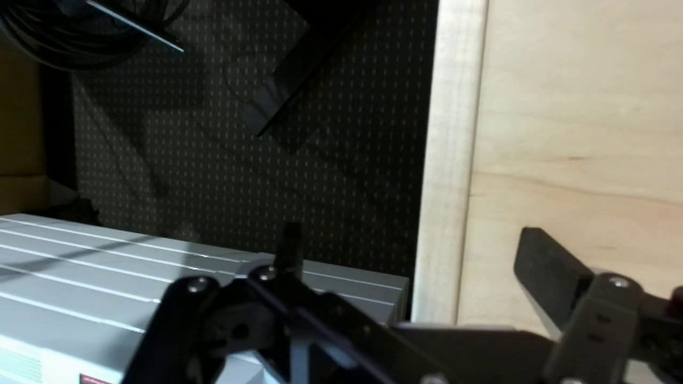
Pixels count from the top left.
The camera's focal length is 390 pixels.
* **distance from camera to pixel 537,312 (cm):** 17
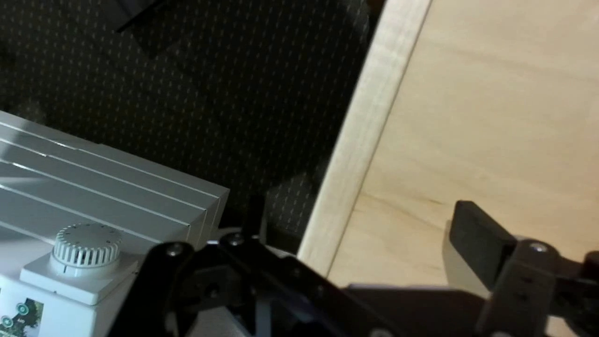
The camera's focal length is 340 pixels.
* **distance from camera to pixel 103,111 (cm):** 93
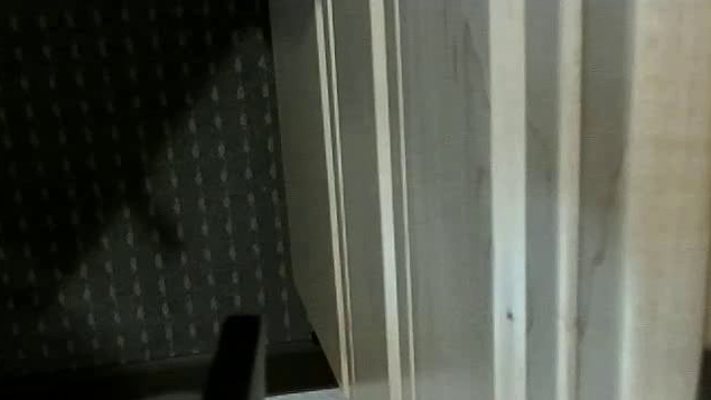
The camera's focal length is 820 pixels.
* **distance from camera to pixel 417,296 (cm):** 32
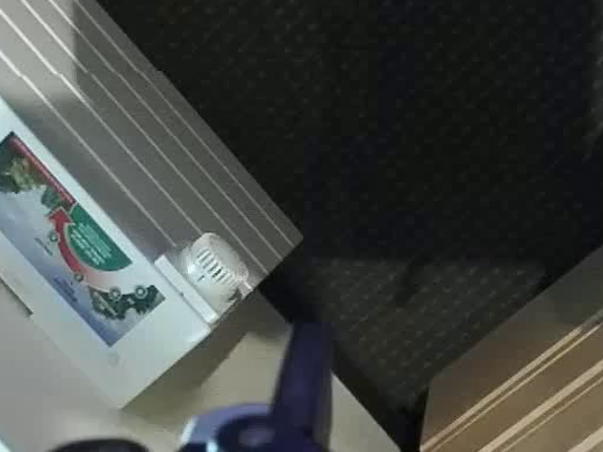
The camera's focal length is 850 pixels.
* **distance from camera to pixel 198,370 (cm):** 101
